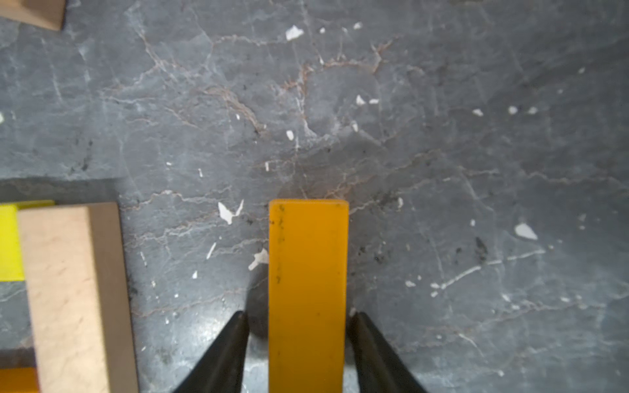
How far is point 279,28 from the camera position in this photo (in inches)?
3.62

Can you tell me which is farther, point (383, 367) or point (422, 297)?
point (422, 297)

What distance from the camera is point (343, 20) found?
0.298ft

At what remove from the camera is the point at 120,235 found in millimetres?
100

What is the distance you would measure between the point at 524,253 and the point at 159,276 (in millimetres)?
160

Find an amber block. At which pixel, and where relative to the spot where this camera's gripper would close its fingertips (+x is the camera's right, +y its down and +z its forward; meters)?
[307, 259], offset (0.001, -0.029, -0.015)

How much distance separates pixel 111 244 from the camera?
0.096 metres

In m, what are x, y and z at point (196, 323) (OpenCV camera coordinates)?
(-0.049, 0.054, 0.101)

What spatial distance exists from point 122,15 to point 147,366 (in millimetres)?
148

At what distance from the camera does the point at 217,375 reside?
0.063 meters

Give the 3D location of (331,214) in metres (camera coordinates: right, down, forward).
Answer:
(0.010, 0.006, 0.079)

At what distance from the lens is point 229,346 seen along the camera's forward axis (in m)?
0.073

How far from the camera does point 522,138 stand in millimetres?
90

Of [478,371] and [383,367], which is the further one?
[478,371]

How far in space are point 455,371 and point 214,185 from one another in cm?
13.1

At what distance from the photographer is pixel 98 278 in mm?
89
